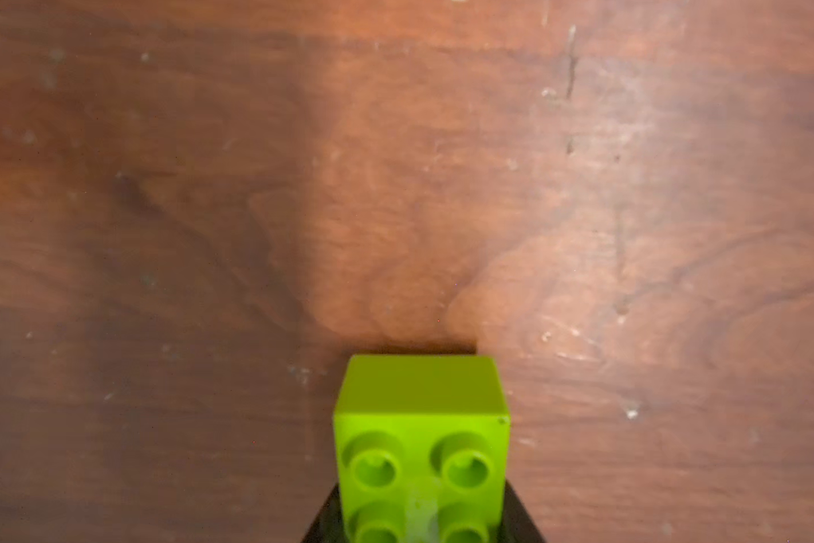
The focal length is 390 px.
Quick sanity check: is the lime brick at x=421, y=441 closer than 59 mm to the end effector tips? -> yes
